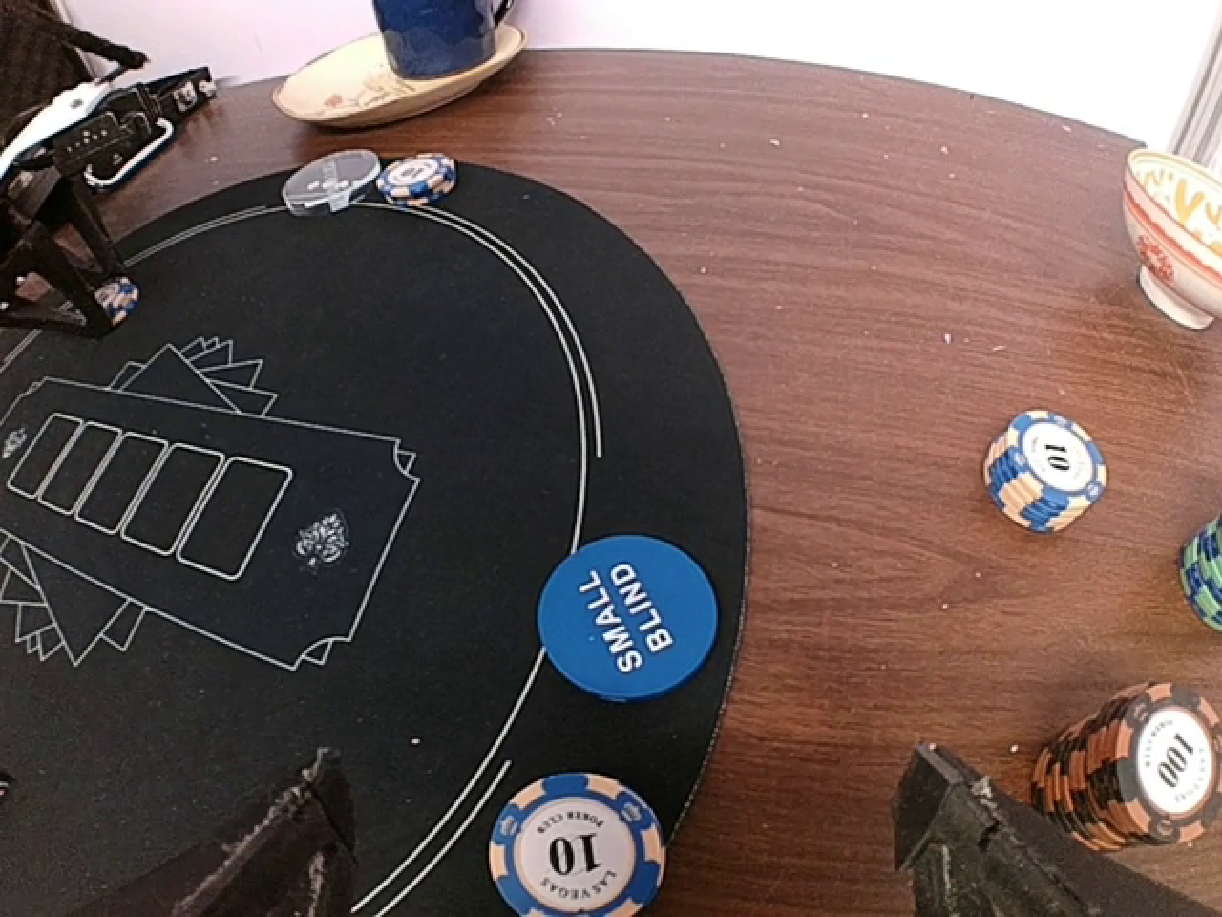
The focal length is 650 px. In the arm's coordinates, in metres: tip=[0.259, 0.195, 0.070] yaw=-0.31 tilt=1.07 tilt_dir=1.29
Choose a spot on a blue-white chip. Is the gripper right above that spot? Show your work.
Blue-white chip: at (579, 849)
Where the gripper would land: (644, 826)
Error right in the picture ≈ -0.015 m
Error up in the picture ≈ -0.006 m
Picture right, in the arm's axes = (cos(yaw), sin(yaw)) = (cos(-0.31), sin(-0.31)) = (0.952, -0.305)
Picture up, in the arm's axes = (-sin(yaw), cos(yaw)) = (0.305, 0.952)
Move = error right · picture right + error up · picture up = -0.015 · (0.952, -0.305) + (-0.006) · (0.305, 0.952) = (-0.016, -0.001) m
Target = tip + move = (0.259, 0.195) + (-0.016, -0.001) = (0.243, 0.194) m
Length of the move = √((-0.016)² + (-0.001)²) = 0.016 m
Lined up (within 0.02 m)? 0.016 < 0.02, so yes
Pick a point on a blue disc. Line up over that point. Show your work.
Blue disc: at (631, 602)
Where the gripper would land: (644, 826)
Error right in the picture ≈ -0.002 m
Error up in the picture ≈ 0.060 m
Picture right, in the arm's axes = (cos(yaw), sin(yaw)) = (cos(-0.31), sin(-0.31)) = (0.952, -0.305)
Picture up, in the arm's axes = (-sin(yaw), cos(yaw)) = (0.305, 0.952)
Move = error right · picture right + error up · picture up = -0.002 · (0.952, -0.305) + 0.060 · (0.305, 0.952) = (0.016, 0.058) m
Target = tip + move = (0.259, 0.195) + (0.016, 0.058) = (0.275, 0.253) m
Length of the move = √(0.016² + 0.058²) = 0.060 m
Lined up already (within 0.02 m)? 0.060 ≥ 0.02, so no
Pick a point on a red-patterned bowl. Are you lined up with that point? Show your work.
Red-patterned bowl: at (1165, 243)
Where the gripper would land: (644, 826)
Error right in the picture ≈ 0.248 m
Error up in the picture ≈ 0.191 m
Picture right, in the arm's axes = (cos(yaw), sin(yaw)) = (cos(-0.31), sin(-0.31)) = (0.952, -0.305)
Picture up, in the arm's axes = (-sin(yaw), cos(yaw)) = (0.305, 0.952)
Move = error right · picture right + error up · picture up = 0.248 · (0.952, -0.305) + 0.191 · (0.305, 0.952) = (0.294, 0.106) m
Target = tip + move = (0.259, 0.195) + (0.294, 0.106) = (0.553, 0.301) m
Length of the move = √(0.294² + 0.106²) = 0.313 m
Lined up (within 0.02 m)? 0.313 ≥ 0.02, so no
